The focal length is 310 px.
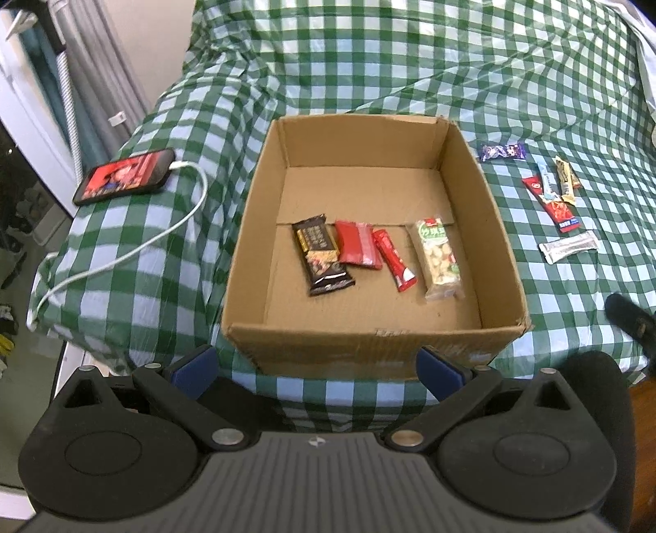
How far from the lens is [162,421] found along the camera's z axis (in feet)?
0.194

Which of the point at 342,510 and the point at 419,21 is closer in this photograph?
the point at 342,510

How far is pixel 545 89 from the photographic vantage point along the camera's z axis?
46.9cm

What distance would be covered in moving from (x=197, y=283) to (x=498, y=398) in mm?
347

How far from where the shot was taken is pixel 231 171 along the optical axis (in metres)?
0.461

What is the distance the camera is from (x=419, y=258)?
0.368 m

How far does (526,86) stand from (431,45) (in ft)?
0.794

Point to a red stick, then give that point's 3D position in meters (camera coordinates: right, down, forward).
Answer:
[394,259], at (0.093, -0.017, 0.368)

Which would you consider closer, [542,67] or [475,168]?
[475,168]

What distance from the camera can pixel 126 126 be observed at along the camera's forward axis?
0.634 meters

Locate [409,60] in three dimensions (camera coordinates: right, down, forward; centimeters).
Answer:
(19.4, -45.8, 52.0)

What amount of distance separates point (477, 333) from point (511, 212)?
1.077 feet

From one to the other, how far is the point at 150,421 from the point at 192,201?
1.151 ft

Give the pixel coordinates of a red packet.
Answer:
[358,243]

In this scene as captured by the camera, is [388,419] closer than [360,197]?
Yes

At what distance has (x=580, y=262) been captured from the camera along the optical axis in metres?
0.365

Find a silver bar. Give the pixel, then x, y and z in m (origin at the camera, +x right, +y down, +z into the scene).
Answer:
[567,245], at (0.407, -0.045, 0.376)

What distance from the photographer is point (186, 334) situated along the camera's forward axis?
321 millimetres

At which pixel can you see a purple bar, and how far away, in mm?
[502,151], 488 mm

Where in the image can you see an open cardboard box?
(361, 349)

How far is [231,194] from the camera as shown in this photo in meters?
0.460

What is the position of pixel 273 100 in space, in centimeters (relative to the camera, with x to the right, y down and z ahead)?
(-9.8, -36.9, 57.1)

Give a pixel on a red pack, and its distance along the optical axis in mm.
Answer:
[553, 204], 427 mm
